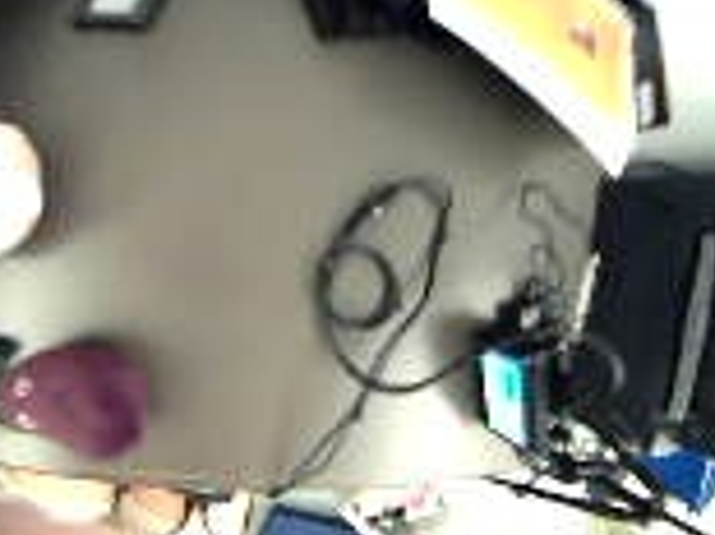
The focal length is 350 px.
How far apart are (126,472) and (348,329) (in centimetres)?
26.6

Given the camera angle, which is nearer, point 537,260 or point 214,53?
point 214,53

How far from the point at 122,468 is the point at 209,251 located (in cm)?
22.8

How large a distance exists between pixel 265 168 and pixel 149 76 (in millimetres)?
146

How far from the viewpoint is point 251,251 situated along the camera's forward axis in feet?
1.026

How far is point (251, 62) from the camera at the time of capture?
0.316 metres

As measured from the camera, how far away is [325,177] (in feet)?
1.110

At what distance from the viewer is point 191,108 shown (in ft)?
0.976

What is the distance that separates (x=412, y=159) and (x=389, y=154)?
27 mm

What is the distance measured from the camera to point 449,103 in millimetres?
386

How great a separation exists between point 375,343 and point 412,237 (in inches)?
4.69

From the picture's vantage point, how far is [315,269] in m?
0.332

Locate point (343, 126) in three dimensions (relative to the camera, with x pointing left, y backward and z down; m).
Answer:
(0.015, -0.345, -0.142)

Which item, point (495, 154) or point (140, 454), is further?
point (495, 154)

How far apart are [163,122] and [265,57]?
0.376 feet

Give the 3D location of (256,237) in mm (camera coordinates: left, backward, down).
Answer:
(92, -315, -29)

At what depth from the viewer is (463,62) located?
39.3 centimetres

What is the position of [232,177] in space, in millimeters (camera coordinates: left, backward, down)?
(112, -310, -84)

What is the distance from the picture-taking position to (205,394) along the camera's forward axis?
0.969 feet

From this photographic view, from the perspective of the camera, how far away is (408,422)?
1.191 ft
